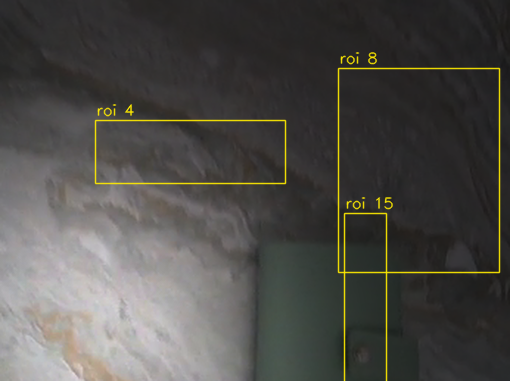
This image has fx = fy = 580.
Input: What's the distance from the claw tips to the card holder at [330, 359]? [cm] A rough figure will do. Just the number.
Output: 19
